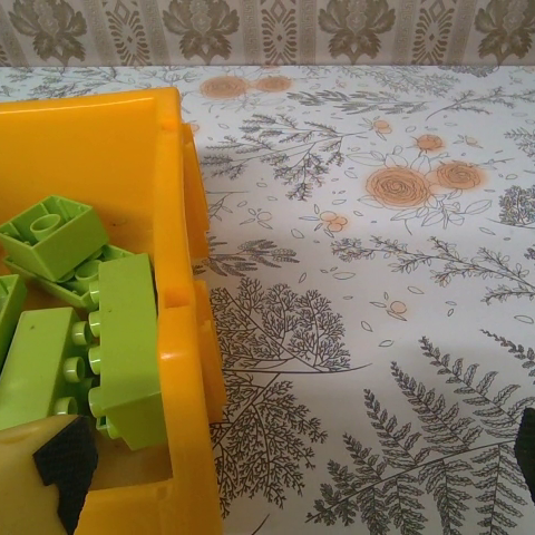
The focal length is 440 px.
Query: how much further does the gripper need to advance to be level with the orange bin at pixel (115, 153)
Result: 5.3in
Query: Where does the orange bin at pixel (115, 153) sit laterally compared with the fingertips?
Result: left by 3.4in
